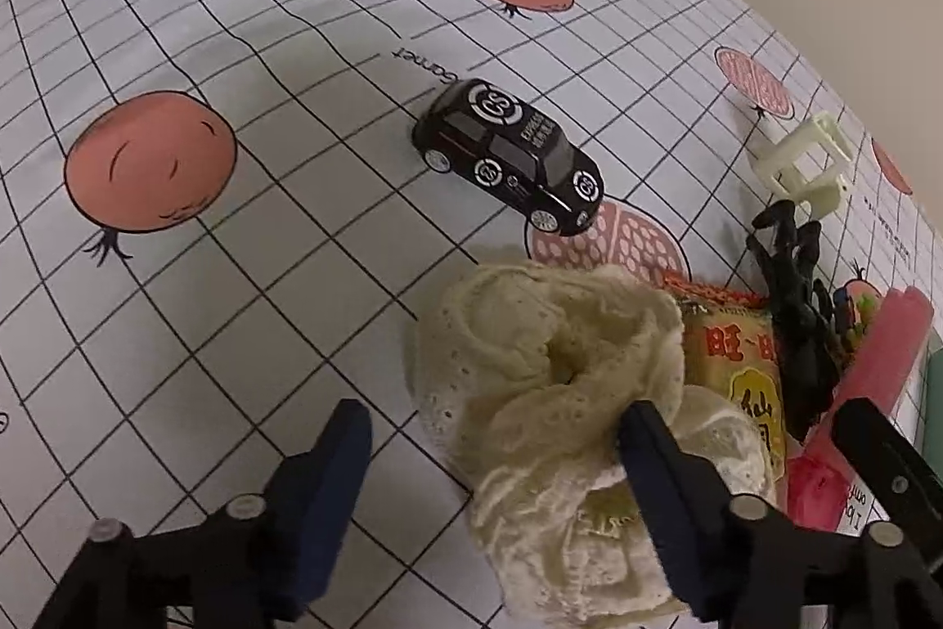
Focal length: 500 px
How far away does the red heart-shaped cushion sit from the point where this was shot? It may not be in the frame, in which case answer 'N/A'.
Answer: N/A
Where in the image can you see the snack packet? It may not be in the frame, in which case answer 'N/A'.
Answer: (736,366)
